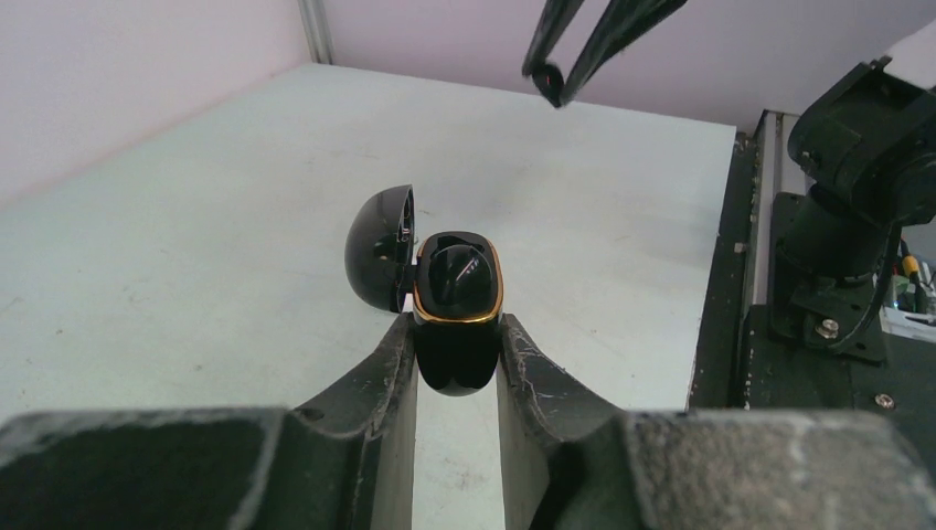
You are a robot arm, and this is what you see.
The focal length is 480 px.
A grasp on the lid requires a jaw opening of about 0.016 m.
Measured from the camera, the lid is 0.109 m away.
